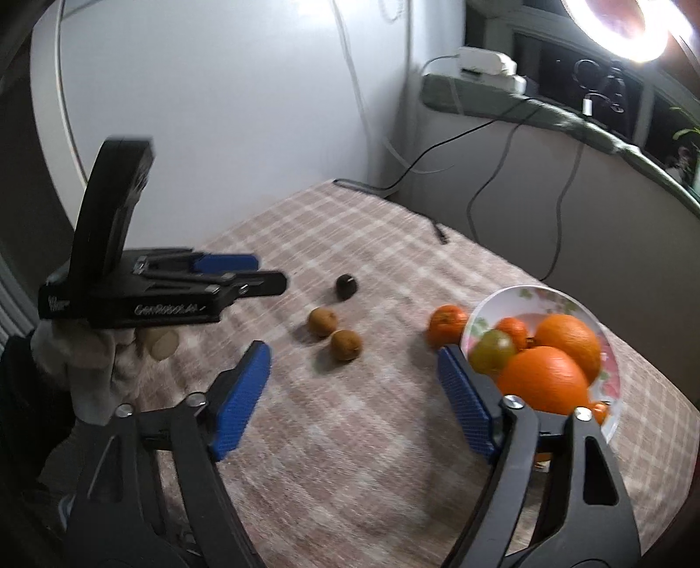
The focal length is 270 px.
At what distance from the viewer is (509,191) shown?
472 millimetres

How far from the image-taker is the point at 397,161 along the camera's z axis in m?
0.631

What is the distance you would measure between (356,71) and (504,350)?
0.498m

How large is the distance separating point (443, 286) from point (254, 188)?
308mm

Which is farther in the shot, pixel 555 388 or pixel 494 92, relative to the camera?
pixel 494 92

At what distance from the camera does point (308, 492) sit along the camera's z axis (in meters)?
0.138

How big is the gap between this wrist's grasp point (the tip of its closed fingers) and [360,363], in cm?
9.6

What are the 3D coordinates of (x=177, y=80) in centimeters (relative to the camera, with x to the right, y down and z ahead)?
(-21.0, -23.7, 20.9)

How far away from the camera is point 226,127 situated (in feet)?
0.976

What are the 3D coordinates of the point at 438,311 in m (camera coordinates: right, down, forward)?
(0.073, 0.030, 0.218)

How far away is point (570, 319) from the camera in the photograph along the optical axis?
0.530ft

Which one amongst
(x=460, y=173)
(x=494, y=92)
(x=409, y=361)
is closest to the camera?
(x=409, y=361)

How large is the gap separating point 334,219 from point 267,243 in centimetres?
9.7

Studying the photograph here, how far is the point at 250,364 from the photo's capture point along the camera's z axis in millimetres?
96

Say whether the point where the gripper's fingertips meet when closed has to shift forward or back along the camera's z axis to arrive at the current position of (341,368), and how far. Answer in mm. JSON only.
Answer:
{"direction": "forward", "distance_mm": 85}

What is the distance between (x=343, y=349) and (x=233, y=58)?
37.7 cm

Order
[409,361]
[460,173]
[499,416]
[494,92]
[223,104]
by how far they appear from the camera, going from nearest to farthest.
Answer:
[499,416]
[409,361]
[223,104]
[494,92]
[460,173]

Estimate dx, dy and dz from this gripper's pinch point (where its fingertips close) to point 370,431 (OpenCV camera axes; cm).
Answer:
(1.3, 7.8, 4.4)

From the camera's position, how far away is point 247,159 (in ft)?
1.147

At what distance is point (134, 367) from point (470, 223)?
653 millimetres

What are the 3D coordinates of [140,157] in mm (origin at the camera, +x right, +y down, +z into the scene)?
(-107, -60, 95)

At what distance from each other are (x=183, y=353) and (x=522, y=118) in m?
0.619

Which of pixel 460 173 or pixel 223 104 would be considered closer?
pixel 223 104

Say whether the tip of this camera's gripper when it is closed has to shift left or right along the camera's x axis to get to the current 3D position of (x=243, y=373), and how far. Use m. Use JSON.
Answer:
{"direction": "left", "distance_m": 0.041}

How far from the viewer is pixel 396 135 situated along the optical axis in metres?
0.571

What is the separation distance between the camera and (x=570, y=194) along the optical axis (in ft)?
1.227
